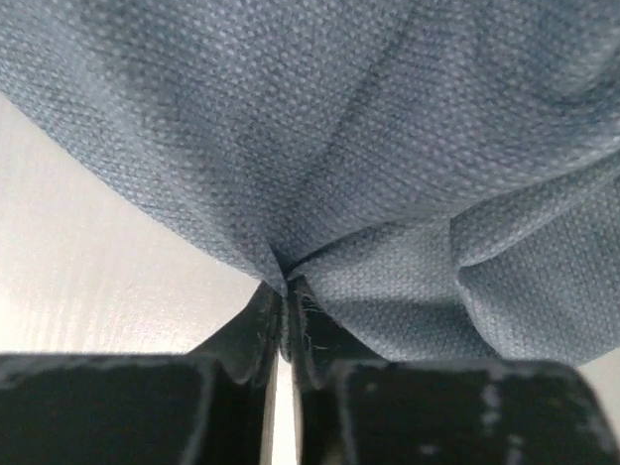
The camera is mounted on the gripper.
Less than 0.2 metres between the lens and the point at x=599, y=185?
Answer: Yes.
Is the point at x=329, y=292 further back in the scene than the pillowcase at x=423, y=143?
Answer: Yes.
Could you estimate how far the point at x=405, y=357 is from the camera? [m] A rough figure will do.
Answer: Somewhere near 0.15 metres.
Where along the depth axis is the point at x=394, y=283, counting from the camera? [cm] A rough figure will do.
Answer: The point at x=394, y=283 sits about 15 centimetres away.
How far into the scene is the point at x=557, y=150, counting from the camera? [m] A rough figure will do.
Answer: It's roughly 0.11 metres from the lens.
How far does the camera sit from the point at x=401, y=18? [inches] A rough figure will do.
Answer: 4 inches from the camera.
